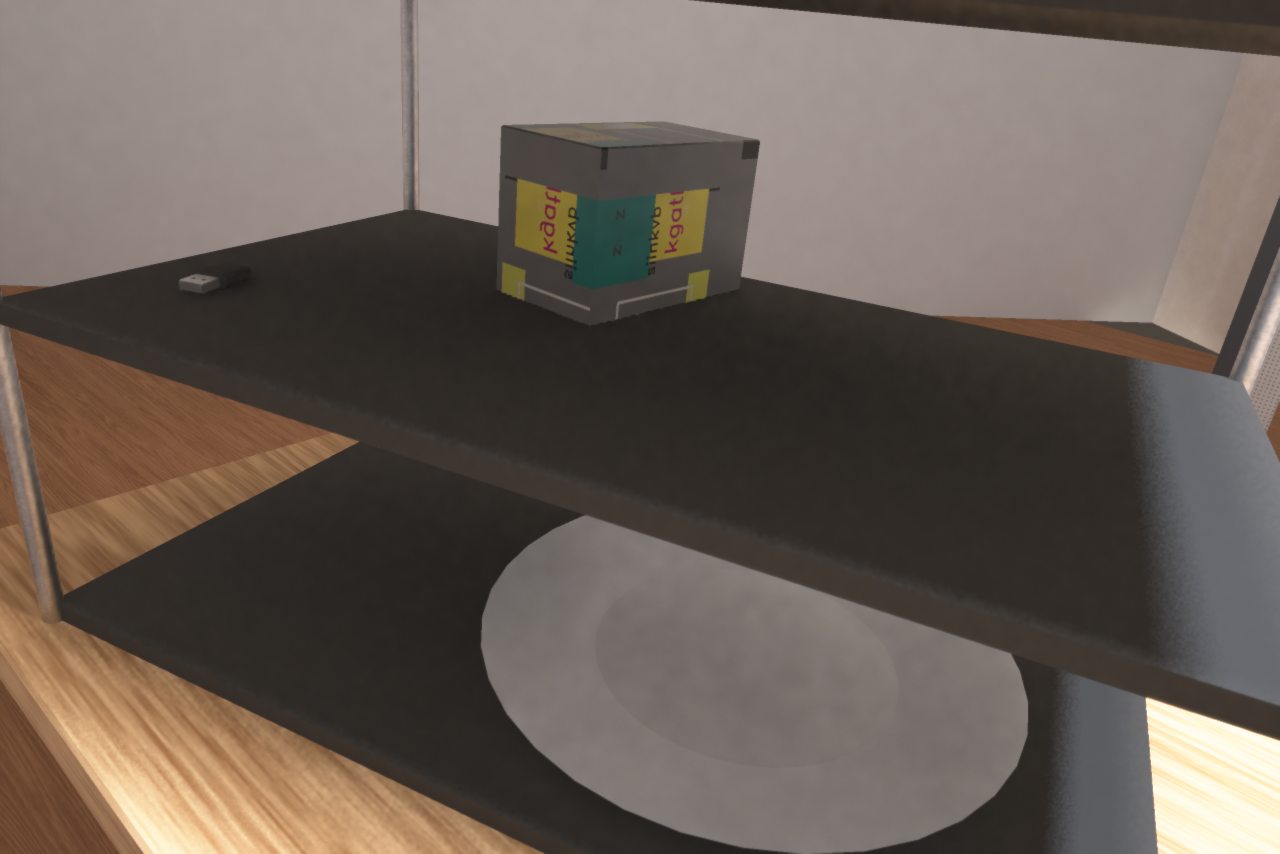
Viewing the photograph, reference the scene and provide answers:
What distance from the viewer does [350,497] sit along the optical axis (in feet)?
1.806

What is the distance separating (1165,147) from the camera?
4347 mm

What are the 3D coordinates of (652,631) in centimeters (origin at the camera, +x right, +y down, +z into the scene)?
(0.6, 10.2, 45.2)

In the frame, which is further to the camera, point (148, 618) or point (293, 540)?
point (293, 540)

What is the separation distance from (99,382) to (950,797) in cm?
313.6

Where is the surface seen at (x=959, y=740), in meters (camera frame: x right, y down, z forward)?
(0.137, 0.135, 0.389)

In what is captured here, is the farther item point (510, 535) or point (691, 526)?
point (510, 535)

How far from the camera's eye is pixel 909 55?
3926 millimetres

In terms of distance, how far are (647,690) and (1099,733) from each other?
0.693ft

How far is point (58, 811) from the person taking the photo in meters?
1.424

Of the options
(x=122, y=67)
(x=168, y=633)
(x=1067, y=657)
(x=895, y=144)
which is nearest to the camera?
(x=1067, y=657)

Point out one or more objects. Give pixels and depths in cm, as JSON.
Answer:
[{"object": "plate", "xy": [745, 696], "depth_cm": 41.5}]

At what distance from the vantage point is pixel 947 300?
447.4 cm

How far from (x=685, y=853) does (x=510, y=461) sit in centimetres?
16.8

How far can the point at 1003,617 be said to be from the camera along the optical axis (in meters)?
0.233

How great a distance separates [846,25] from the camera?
382.2cm

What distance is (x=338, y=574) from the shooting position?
0.478 meters

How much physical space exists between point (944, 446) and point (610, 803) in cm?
18.9
